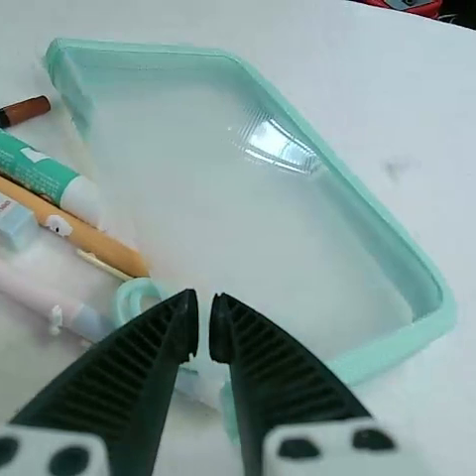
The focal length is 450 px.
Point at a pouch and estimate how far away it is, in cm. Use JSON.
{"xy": [219, 189], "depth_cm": 24.7}
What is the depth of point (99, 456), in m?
0.07
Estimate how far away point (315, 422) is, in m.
0.08
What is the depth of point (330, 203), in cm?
25.7
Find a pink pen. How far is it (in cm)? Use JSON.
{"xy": [2, 273], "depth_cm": 19.0}
